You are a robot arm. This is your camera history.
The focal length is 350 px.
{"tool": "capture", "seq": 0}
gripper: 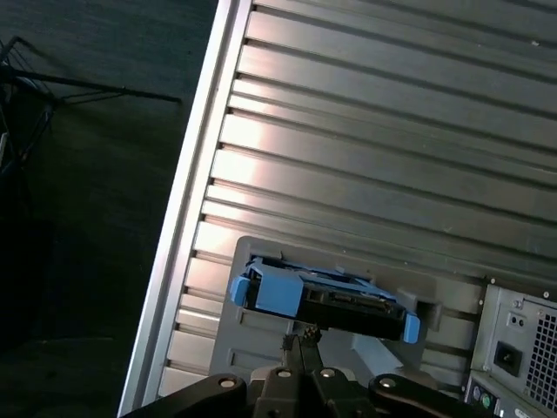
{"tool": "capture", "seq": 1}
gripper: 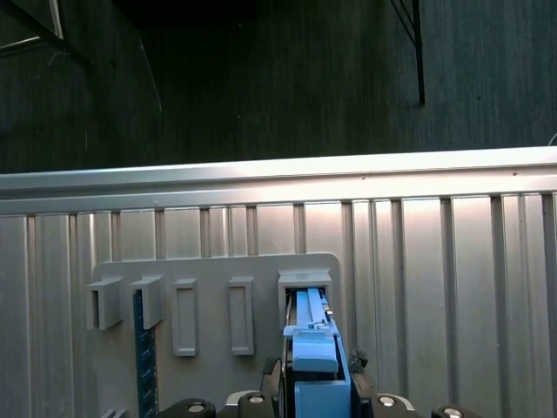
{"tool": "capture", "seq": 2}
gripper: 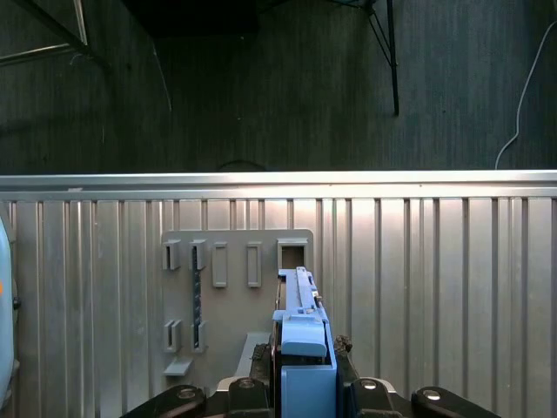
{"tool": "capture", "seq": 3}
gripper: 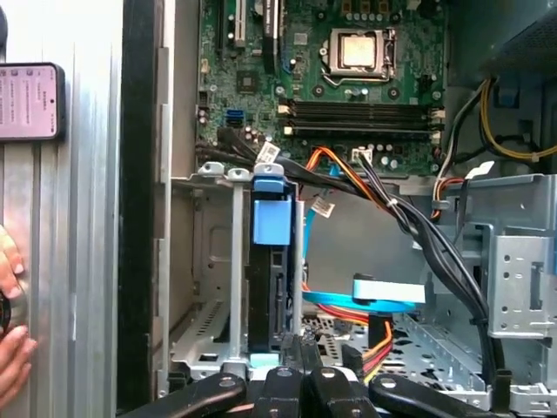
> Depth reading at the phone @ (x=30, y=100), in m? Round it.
Around 0.35 m.
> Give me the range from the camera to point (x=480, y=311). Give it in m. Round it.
0.23 m.
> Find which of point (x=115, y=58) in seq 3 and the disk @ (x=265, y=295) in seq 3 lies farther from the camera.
Point (x=115, y=58) in seq 3.
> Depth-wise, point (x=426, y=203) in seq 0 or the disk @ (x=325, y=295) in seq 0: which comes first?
It's the disk @ (x=325, y=295) in seq 0.
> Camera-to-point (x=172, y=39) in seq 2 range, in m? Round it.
Close to 1.27 m.
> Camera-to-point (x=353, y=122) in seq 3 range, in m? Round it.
Close to 0.34 m.
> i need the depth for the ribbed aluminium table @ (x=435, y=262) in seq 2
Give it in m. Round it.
0.46 m, roughly.
